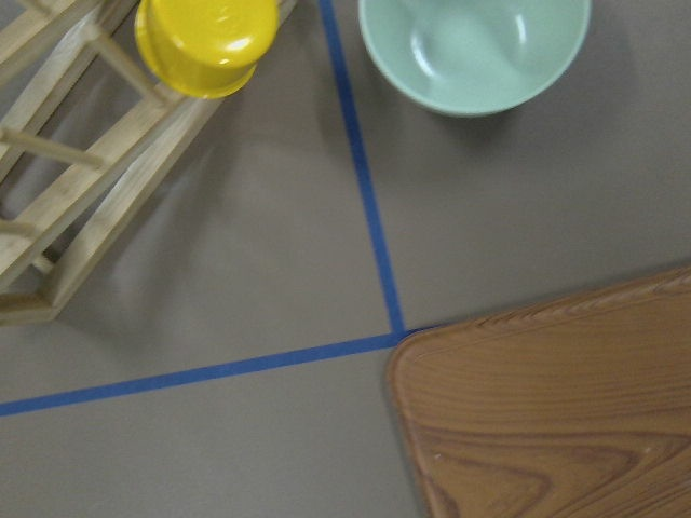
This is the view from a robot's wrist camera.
the yellow cup at (205,43) observed depth (cm): 26.4
the point at (517,260) camera depth (cm): 34.9
the point at (4,501) z distance from camera (cm): 38.5
depth of the point at (230,502) (cm): 36.7
depth reading for the point at (617,180) (cm): 34.3
camera range to the point at (446,295) (cm): 35.3
